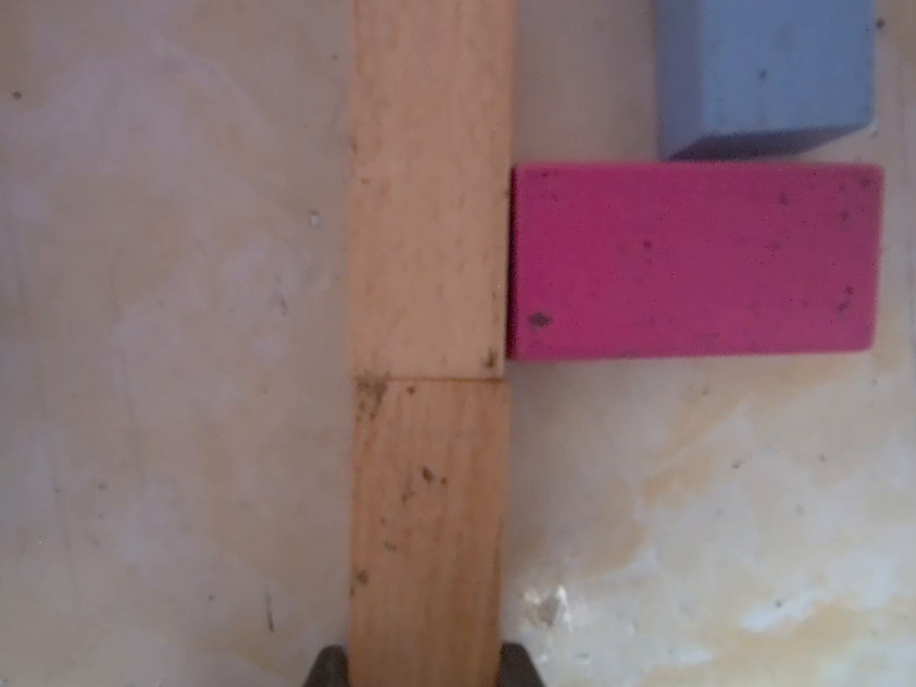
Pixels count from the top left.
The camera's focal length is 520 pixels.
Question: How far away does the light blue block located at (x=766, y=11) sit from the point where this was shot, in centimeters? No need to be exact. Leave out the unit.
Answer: 8

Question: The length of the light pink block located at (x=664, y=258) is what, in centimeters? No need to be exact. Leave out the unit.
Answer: 6

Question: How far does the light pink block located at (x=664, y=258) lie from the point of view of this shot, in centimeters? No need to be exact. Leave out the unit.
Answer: 8

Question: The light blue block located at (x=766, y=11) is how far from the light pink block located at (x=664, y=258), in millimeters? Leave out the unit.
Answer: 38

